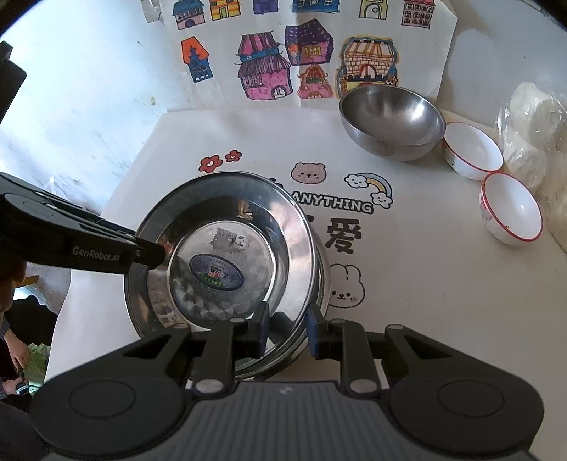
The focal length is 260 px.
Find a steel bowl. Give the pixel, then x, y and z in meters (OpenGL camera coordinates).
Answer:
(389,120), at (0.129, 0.153, -0.281)

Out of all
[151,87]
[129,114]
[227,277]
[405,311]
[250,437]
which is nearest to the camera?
[250,437]

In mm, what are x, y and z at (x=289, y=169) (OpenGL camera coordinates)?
(3, 87, -298)

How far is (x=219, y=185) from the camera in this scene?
19.2cm

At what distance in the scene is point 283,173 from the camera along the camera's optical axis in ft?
0.971

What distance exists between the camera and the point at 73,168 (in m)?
0.625

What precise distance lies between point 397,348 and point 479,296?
201 mm

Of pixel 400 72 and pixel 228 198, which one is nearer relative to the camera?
pixel 228 198

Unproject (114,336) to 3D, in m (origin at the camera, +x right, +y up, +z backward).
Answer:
(-0.185, -0.100, -0.223)

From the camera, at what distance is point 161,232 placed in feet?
0.629

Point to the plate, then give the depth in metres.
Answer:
(220, 269), 0.185 metres

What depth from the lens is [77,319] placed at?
23.6 cm

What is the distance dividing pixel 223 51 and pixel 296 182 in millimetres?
230

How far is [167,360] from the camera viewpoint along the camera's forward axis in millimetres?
62

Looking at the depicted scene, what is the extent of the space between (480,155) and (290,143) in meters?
0.258

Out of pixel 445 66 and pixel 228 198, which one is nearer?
pixel 228 198

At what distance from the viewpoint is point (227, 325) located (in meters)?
0.088

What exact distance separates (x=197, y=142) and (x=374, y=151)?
24.6 cm

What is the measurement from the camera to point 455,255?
223 mm
